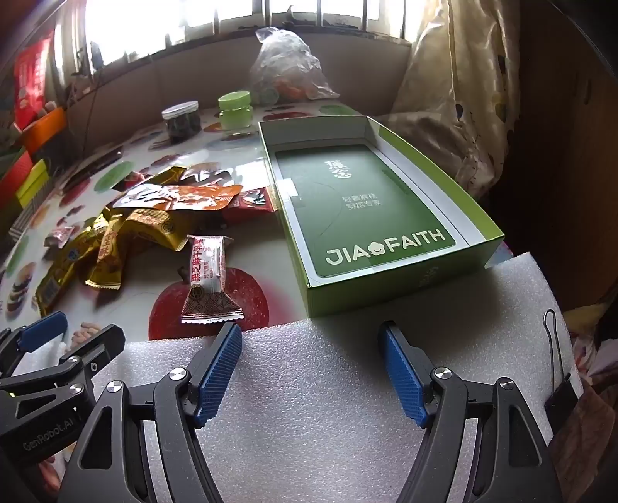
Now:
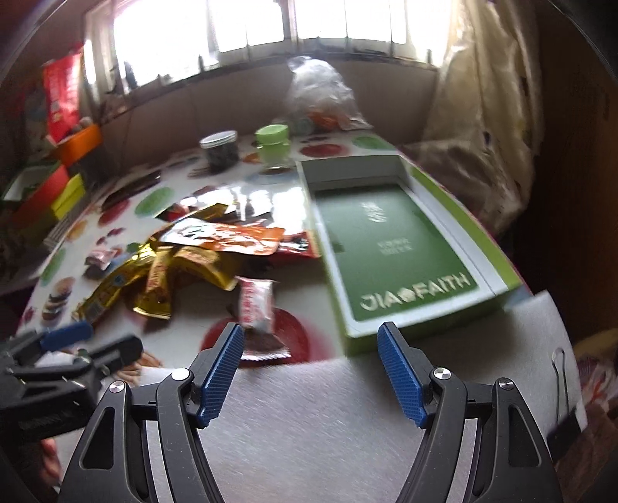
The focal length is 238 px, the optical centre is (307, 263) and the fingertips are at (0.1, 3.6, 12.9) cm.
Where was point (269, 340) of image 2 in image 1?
[219, 300]
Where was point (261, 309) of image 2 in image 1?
[211, 266]
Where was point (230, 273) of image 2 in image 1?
[182, 233]
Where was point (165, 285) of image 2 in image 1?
[116, 252]
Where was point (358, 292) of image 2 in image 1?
[322, 247]
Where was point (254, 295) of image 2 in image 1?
[204, 251]
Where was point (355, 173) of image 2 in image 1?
[319, 134]
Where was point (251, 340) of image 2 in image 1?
[199, 301]
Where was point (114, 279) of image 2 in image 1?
[68, 253]
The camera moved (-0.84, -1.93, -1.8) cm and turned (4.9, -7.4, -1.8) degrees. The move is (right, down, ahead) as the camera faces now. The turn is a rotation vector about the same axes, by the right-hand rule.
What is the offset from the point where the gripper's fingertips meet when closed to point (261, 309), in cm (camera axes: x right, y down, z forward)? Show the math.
Match in image 1: (211, 266)
Lens distortion: small
With the camera's turn undone = (211, 266) rotated by (-4.9, 7.4, 1.8) degrees = (244, 283)
Shift in y = 283 - 309 = -26 px
Pixels from centre = 283 - 263 = 20 px
Depth = (focal length * move down - pixels from centre * move ahead) / shift = (238 * (-1.93) - 20 * (-1.8)) / (-26) = (-459.34 - (-36)) / (-26) = -423.34 / (-26) = 16.3 cm
Right of the camera ≈ -3.3 cm
Down from the camera ≈ 3.2 cm
From the fingertips = (right, down, depth) - fingertips = (-3.3, 3.2, 16.3) - (0.1, 3.6, 12.9) = (-3.4, -0.4, 3.4) cm
Between the fingers? no
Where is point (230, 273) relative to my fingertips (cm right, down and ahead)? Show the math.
Match in image 1: (182, 233)
Lens distortion: too large to triangulate
Estimated depth ≈ 19.2 cm
Right of the camera ≈ -6.5 cm
Down from the camera ≈ 0.9 cm
From the fingertips = (right, down, depth) - fingertips = (-6.5, 0.9, 19.2) - (0.1, 3.6, 12.9) = (-6.6, -2.7, 6.3) cm
Between the fingers? no
